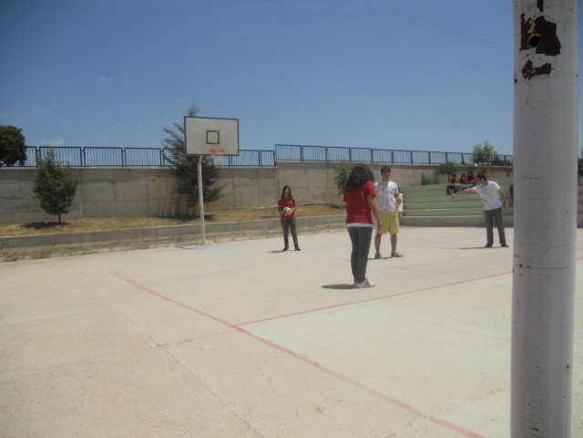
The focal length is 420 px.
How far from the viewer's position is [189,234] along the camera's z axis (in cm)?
1894

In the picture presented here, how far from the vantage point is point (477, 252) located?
985 cm

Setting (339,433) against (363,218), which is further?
(363,218)

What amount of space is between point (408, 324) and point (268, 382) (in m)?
1.90

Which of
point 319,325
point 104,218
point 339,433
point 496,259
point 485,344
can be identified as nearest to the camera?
point 339,433

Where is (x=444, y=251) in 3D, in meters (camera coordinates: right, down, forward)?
(3.78, 0.80, 10.41)

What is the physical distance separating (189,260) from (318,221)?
38.4 feet

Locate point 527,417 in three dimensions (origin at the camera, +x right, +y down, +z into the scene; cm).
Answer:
(108, 90, 193)

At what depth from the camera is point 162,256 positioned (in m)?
12.6

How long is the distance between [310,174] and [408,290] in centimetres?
2155

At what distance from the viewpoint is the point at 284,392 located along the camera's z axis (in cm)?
304

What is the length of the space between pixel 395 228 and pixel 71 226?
15131 millimetres

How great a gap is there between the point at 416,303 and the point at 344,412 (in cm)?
289

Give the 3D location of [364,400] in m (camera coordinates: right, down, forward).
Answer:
(0.50, 1.23, 2.88)

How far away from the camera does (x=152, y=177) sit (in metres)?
22.0

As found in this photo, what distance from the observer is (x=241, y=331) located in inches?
176

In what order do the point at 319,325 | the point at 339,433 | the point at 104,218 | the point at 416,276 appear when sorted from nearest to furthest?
the point at 339,433
the point at 319,325
the point at 416,276
the point at 104,218

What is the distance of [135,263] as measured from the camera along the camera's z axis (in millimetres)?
11195

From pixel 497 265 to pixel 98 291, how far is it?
23.6 ft

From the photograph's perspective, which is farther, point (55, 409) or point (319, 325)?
point (319, 325)

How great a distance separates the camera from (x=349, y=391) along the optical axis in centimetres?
303

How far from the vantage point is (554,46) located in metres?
1.88

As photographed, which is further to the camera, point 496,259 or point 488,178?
point 488,178
